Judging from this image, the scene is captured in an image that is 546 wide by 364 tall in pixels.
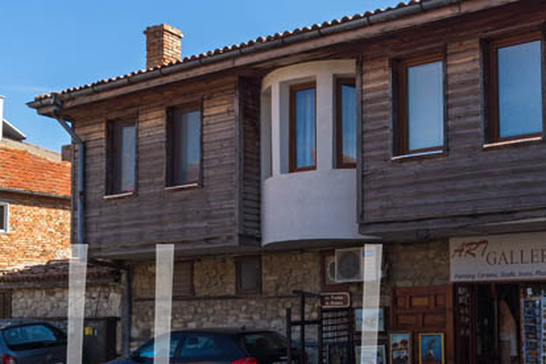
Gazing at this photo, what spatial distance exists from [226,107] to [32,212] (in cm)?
1575

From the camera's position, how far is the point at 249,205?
1547 cm

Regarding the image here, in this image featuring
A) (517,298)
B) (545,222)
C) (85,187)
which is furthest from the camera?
(85,187)

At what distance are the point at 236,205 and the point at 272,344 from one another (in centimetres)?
261

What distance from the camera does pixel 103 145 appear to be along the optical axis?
1829 centimetres

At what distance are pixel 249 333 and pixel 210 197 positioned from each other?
9.36 feet

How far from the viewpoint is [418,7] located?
12.6 metres

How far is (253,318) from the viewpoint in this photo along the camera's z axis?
16.3m

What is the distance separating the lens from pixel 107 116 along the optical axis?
718 inches

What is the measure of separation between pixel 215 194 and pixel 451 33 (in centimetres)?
551

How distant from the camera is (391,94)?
13351 mm

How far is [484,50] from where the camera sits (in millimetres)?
12362

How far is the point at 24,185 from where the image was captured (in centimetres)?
2961

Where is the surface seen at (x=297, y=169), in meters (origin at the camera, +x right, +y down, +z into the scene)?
(0.44, -0.22, 14.88)

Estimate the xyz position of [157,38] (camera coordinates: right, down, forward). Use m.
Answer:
(-2.57, -3.24, 19.79)

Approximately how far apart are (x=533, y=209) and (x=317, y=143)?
4369 mm

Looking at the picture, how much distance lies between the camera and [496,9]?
12106 mm

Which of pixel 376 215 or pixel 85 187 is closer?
pixel 376 215

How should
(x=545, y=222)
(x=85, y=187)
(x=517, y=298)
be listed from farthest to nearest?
(x=85, y=187) > (x=517, y=298) > (x=545, y=222)

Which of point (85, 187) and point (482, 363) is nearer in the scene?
point (482, 363)

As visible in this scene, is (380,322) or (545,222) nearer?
(545,222)

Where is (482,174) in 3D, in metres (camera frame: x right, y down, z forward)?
(3.06, -0.11, 12.02)

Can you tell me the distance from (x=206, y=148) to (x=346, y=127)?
10.0 feet
